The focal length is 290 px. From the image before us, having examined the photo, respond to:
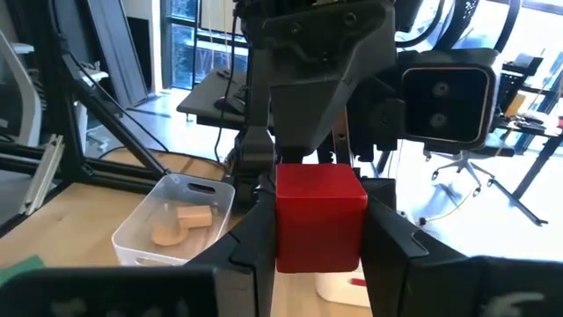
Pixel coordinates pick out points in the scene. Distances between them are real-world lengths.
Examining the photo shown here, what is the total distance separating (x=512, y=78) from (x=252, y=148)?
2.499 m

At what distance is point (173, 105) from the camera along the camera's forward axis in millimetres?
3260

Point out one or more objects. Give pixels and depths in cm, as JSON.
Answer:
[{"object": "red cube", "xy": [318, 216], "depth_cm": 9.0}]

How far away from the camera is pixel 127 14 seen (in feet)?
9.905

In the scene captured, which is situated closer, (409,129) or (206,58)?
(409,129)

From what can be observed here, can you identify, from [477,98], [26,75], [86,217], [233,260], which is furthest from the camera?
[26,75]

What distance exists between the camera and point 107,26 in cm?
260.9

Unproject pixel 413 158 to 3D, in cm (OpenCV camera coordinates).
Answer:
(148.3, -1.2, 333.5)

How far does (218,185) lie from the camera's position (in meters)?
0.565

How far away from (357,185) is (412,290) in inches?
1.56

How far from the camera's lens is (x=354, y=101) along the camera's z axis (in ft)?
0.547

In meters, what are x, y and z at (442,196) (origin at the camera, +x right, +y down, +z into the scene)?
(1.430, 0.349, 2.622)

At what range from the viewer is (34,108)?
44.10 inches

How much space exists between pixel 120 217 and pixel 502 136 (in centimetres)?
356.8

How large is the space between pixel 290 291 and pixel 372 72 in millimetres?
423

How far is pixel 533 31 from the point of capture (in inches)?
92.05

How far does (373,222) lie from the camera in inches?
3.31

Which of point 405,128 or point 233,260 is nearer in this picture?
point 233,260
